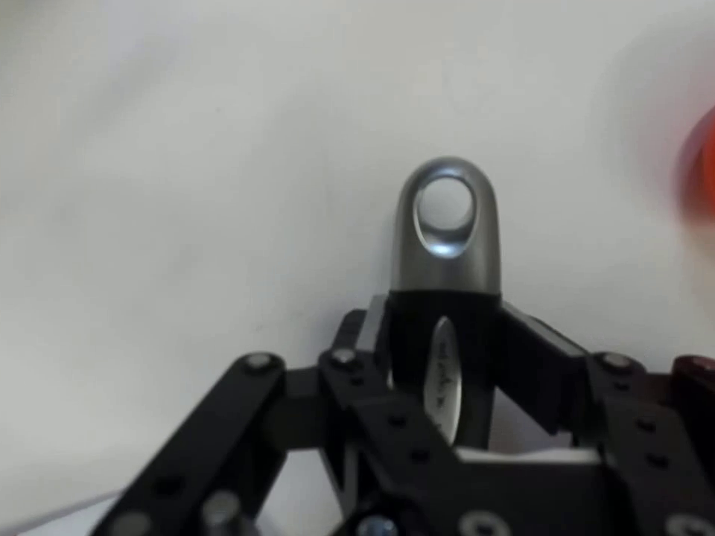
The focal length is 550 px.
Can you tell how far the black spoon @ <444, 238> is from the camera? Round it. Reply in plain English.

That's 6 inches.

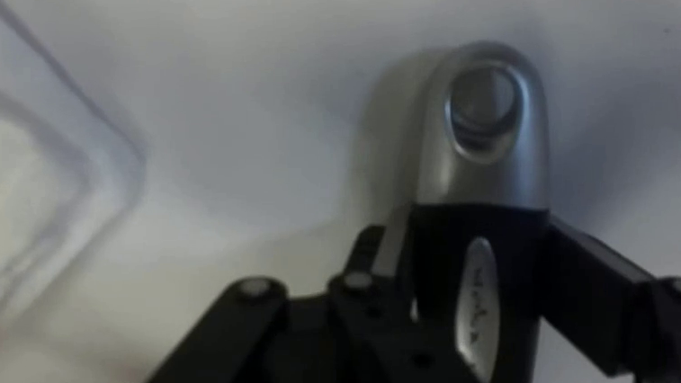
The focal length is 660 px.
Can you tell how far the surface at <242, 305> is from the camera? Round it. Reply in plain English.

That's 5 inches.

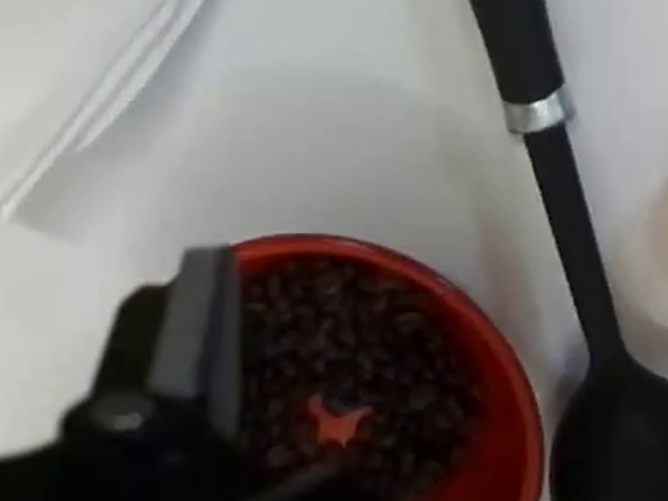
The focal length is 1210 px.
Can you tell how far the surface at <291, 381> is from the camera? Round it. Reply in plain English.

That's 20 inches.

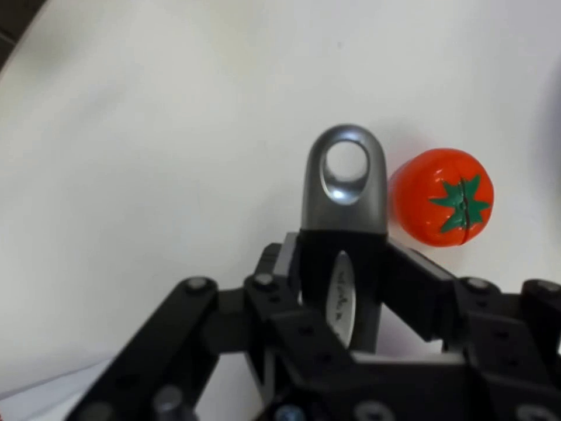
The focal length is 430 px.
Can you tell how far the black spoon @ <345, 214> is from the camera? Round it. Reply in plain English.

That's 6 inches.

